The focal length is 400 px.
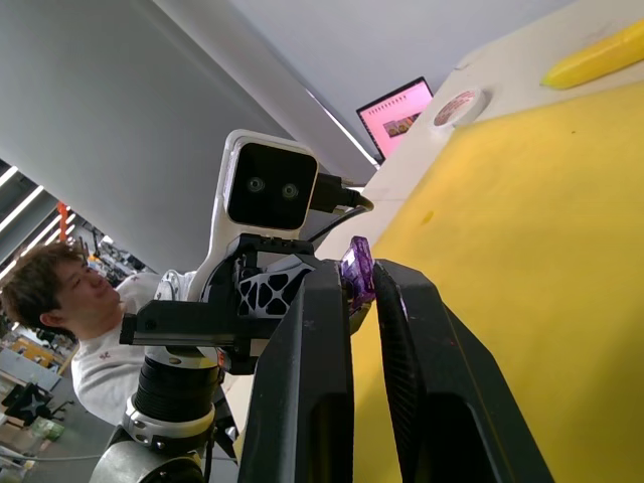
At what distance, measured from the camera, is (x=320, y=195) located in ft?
0.723

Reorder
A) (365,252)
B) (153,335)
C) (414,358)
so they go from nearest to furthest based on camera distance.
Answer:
(414,358), (365,252), (153,335)

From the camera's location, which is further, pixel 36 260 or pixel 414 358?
pixel 36 260

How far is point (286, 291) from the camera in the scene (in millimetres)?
147

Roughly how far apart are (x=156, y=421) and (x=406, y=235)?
1.126 ft

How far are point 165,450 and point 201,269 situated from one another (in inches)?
6.26

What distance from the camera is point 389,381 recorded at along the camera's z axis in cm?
7.4

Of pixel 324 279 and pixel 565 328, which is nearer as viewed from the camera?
pixel 324 279

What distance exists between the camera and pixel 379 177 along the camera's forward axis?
2.410ft

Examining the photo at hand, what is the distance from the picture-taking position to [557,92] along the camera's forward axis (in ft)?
1.619

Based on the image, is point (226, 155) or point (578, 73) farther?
point (578, 73)

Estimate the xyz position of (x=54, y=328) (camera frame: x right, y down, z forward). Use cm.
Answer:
(-62.4, 20.3, 91.5)

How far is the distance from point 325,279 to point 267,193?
0.124m

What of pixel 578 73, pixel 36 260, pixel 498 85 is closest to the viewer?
pixel 578 73

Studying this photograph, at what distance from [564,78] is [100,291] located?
988 mm

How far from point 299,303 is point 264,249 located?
11.4cm

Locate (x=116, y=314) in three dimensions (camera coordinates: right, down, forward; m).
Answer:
(-0.494, 0.175, 0.944)

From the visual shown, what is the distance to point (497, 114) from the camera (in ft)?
1.897

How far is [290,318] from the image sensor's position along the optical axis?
7.4 cm

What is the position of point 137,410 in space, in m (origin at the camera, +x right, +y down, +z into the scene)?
(-0.135, 0.123, 0.287)

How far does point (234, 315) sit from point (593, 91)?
481mm

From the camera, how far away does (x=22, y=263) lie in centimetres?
89.2

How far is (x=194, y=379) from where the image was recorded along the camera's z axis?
0.943 ft
